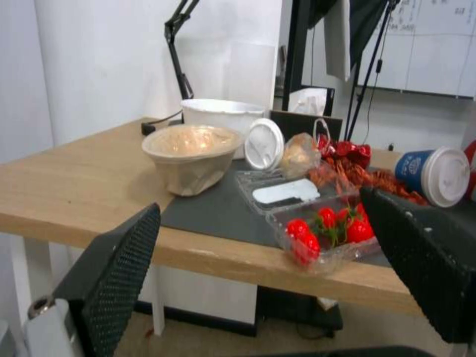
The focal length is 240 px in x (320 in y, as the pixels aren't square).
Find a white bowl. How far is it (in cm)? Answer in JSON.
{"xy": [197, 144], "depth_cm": 46.5}
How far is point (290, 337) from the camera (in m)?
1.113
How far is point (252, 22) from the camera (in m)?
0.781
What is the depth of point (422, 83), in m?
2.309
